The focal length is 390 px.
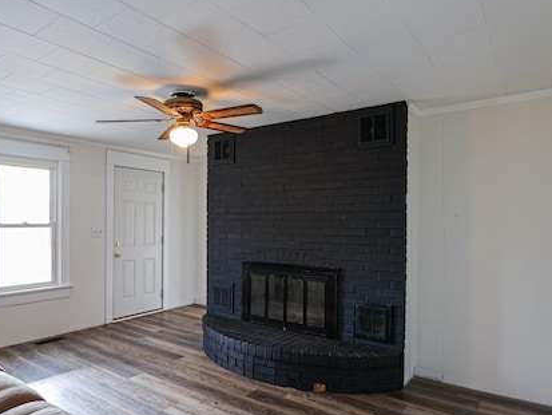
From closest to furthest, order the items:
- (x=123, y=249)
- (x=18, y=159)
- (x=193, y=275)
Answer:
(x=18, y=159) → (x=123, y=249) → (x=193, y=275)

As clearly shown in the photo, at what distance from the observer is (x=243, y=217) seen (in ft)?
14.4

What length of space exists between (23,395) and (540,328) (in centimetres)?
369

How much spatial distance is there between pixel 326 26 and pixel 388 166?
1.72 metres

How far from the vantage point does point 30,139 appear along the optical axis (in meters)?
4.14

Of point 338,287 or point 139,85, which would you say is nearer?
point 139,85

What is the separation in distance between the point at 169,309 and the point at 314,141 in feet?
11.7

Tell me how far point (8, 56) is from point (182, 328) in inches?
144

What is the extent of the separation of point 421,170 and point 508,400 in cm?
202

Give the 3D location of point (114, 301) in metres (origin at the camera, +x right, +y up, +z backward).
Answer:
(-2.26, -1.31, -5.05)

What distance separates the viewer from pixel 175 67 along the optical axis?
2575mm

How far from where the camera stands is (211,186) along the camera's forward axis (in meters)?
4.62

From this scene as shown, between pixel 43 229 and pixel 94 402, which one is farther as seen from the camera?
pixel 43 229

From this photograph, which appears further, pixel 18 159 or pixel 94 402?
pixel 18 159

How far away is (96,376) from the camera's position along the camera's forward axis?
126 inches

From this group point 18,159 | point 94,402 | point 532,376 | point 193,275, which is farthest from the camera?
point 193,275

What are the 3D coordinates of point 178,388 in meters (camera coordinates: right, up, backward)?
(-0.83, -1.53, -3.11)

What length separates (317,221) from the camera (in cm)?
392

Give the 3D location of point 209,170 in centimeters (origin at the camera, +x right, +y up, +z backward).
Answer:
(-84, 44, -466)

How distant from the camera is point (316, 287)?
3.83m

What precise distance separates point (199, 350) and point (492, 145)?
3.38 meters

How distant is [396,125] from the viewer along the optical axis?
3.57 meters

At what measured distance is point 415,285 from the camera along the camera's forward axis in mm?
3719
